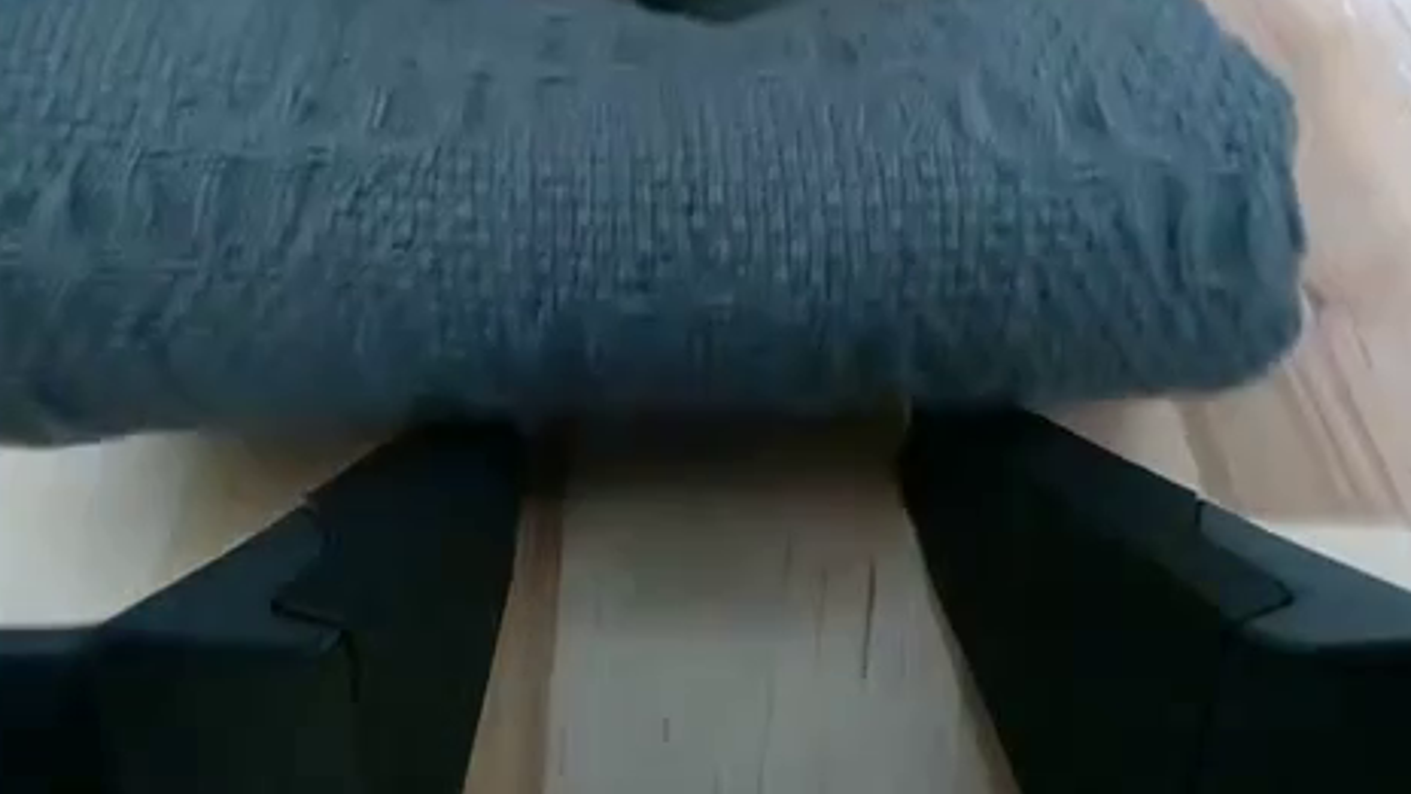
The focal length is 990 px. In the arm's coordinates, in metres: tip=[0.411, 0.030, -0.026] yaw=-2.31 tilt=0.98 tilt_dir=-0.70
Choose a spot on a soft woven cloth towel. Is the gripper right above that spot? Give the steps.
Soft woven cloth towel: at (573, 226)
Where the gripper would land: (732, 423)
Offset right in the image ≈ -0.014 m
Offset up in the image ≈ 0.003 m
Image right, in the arm's axes = (cos(yaw), sin(yaw)) = (cos(-2.31), sin(-2.31)) = (-0.674, -0.739)
Image up, in the arm's axes = (-sin(yaw), cos(yaw)) = (0.739, -0.674)
Move = offset right · image right + offset up · image up = -0.014 · (-0.674, -0.739) + 0.003 · (0.739, -0.674) = (0.012, 0.008) m
Goal = tip + move = (0.411, 0.030) + (0.012, 0.008) = (0.423, 0.038) m
Distance to move = √(0.012² + 0.008²) = 0.014 m
Lined up (within 0.02 m)? 0.014 < 0.02, so yes
